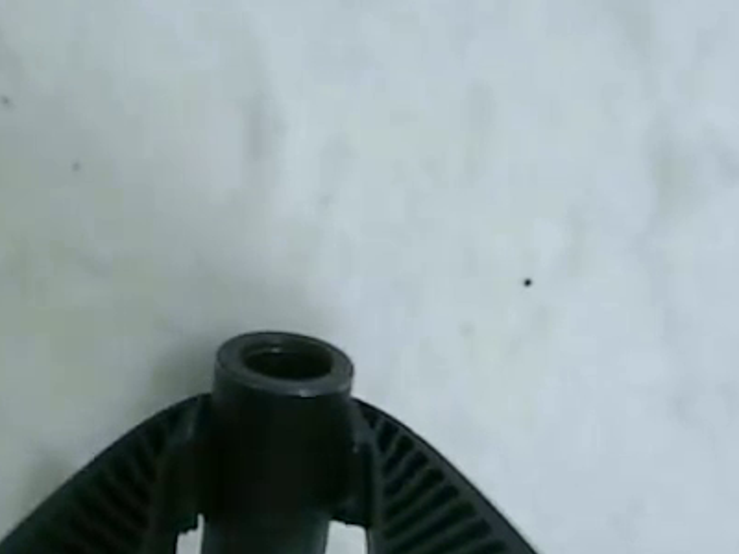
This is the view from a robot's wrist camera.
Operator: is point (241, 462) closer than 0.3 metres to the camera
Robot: yep
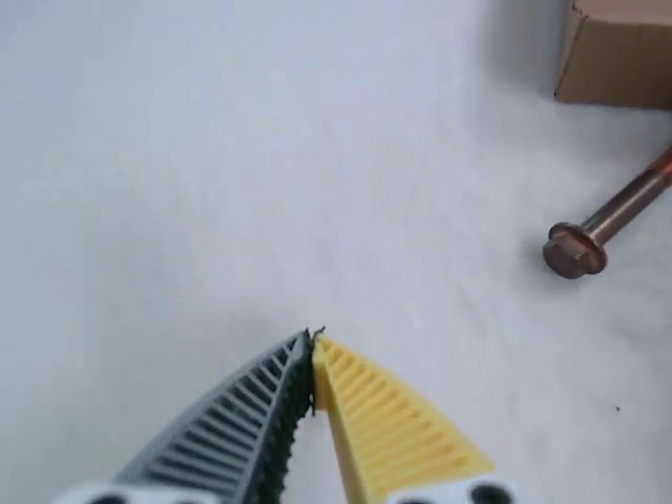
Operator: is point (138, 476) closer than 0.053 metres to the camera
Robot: nope
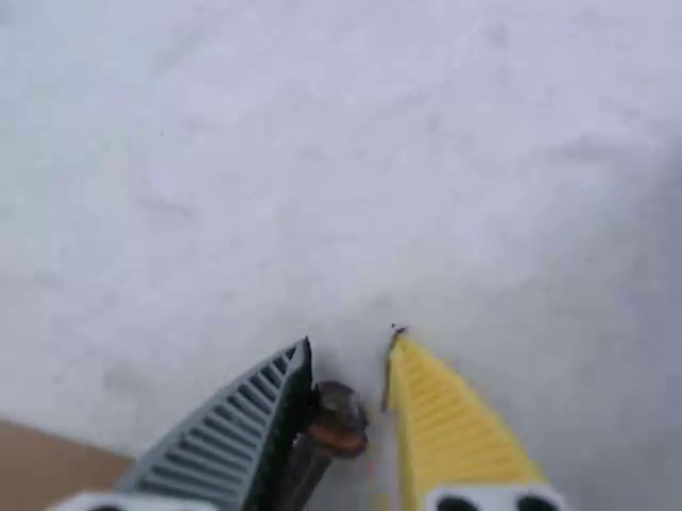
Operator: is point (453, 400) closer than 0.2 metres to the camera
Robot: yep
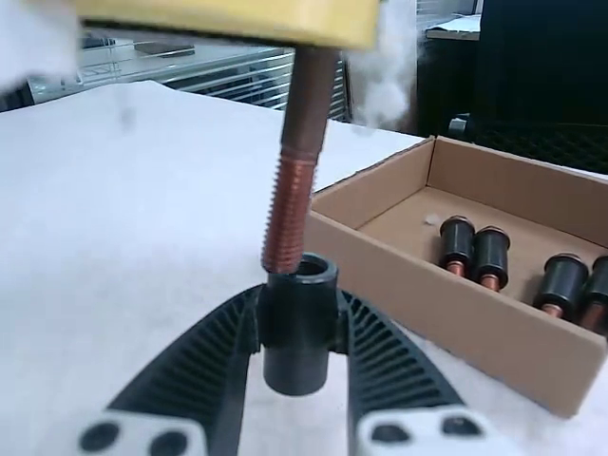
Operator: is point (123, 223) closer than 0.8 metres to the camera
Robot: yep
